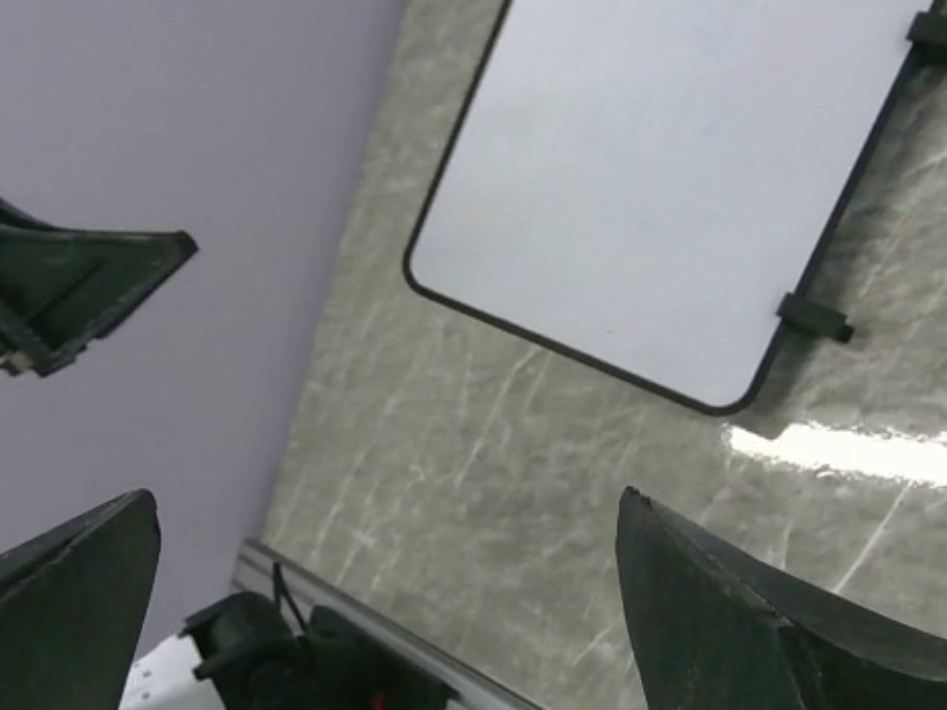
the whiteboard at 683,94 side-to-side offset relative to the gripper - 14.5 centimeters to the right
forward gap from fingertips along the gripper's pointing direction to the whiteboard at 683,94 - 31.4 centimeters
